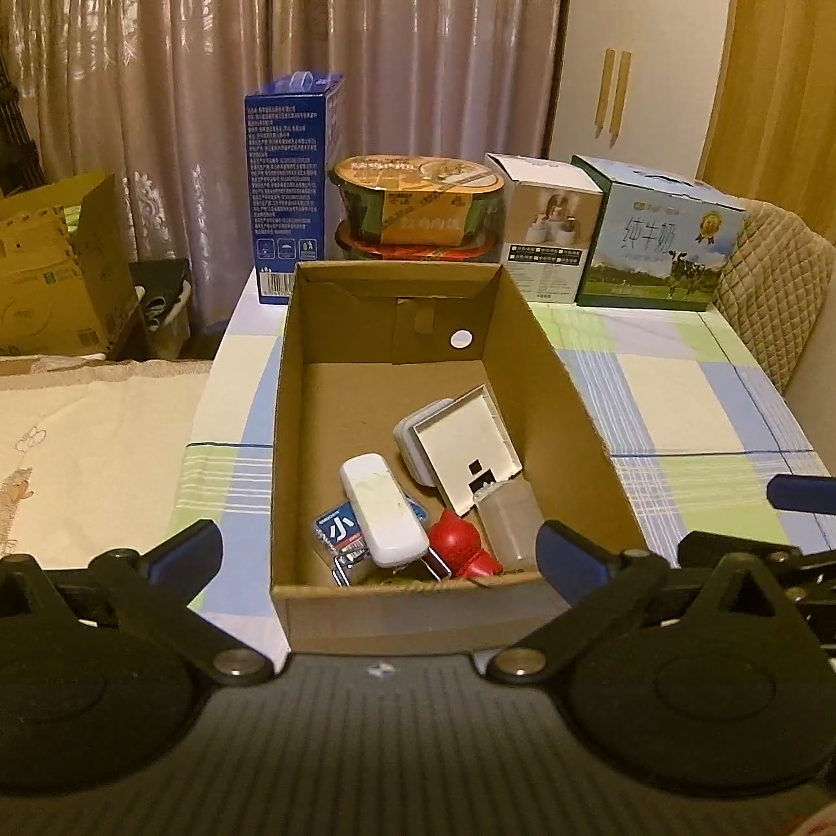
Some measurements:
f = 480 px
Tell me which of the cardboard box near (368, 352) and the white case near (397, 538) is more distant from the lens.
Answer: cardboard box
